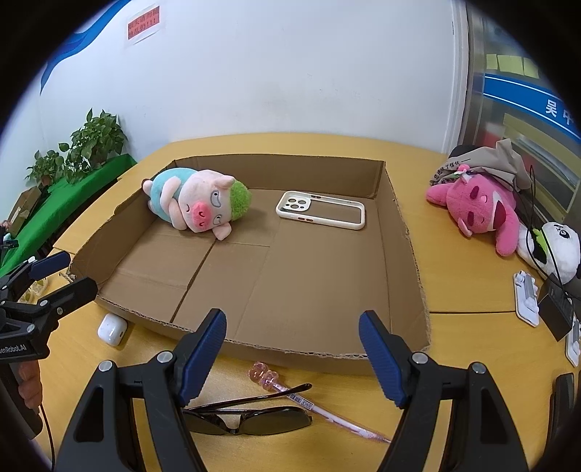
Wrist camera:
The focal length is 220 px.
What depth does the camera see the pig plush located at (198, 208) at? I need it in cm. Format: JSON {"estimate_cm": 29.4}
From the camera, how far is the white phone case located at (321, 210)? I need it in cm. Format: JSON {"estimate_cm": 38.2}
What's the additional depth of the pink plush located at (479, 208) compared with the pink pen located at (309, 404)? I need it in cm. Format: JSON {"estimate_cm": 12.7}
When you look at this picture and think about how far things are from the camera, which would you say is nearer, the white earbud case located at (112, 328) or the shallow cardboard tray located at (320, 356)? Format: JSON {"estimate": "shallow cardboard tray"}
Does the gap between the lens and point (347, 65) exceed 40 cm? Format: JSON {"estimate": true}
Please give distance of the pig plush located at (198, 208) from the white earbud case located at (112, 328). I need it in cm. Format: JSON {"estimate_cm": 20.7}
